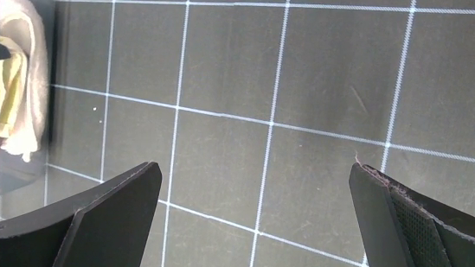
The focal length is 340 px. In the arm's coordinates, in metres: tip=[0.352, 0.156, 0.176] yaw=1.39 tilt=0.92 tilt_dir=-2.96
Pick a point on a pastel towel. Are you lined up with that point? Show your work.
Pastel towel: at (21, 23)
Where the gripper would land if lowered vertically: (334, 145)
Error right in the picture ≈ -0.352 m
Error up in the picture ≈ 0.131 m
Picture right, in the arm's axes = (cos(yaw), sin(yaw)) = (cos(1.39), sin(1.39)) = (0.180, 0.984)
Picture up, in the arm's axes = (-sin(yaw), cos(yaw)) = (-0.984, 0.180)
Move = error right · picture right + error up · picture up = -0.352 · (0.180, 0.984) + 0.131 · (-0.984, 0.180) = (-0.192, -0.323) m
New position = tip + move = (0.352, 0.156) + (-0.192, -0.323) = (0.160, -0.167) m
Length of the move = √((-0.192)² + (-0.323)²) = 0.376 m
Lined up (within 0.02 m)? 0.376 ≥ 0.02, so no
